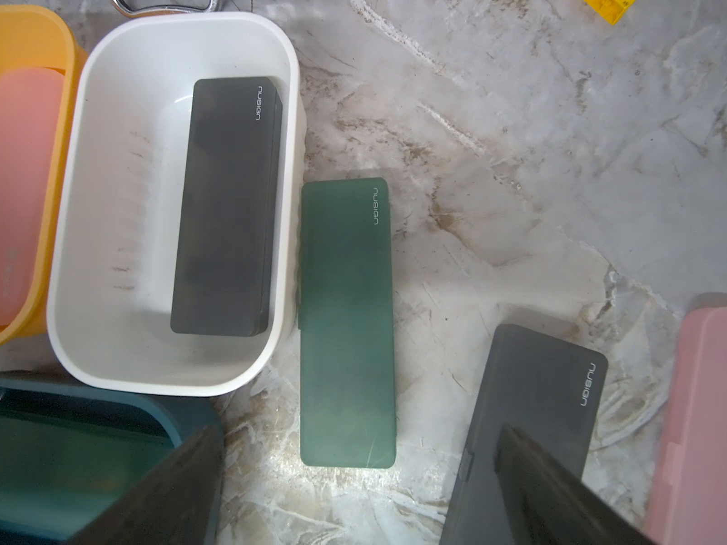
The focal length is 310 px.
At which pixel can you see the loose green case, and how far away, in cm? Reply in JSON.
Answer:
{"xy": [344, 325], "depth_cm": 22.5}

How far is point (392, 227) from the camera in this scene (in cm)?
25.6

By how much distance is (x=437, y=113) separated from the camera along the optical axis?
263 mm

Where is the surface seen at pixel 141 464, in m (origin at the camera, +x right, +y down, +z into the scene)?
(-0.163, 0.131, 0.222)

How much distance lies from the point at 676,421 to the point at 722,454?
0.086ft

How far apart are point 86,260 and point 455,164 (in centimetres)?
29.3

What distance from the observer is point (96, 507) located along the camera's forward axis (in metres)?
0.221

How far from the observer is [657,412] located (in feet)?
0.740

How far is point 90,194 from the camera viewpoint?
22.3 cm

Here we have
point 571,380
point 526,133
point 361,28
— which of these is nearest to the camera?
point 571,380

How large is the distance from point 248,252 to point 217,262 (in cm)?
2.5

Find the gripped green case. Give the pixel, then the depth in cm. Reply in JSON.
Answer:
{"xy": [37, 462], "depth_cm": 22.7}

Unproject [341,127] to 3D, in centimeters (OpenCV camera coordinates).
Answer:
(-2.0, -11.9, 26.9)

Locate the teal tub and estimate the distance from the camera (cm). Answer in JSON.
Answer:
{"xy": [72, 384], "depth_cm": 19.7}

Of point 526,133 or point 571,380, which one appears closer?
point 571,380

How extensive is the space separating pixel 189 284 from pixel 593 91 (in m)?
0.357

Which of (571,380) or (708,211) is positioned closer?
(571,380)

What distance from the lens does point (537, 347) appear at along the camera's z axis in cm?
21.3

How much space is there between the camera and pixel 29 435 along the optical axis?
0.231 meters

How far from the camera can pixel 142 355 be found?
0.234 metres
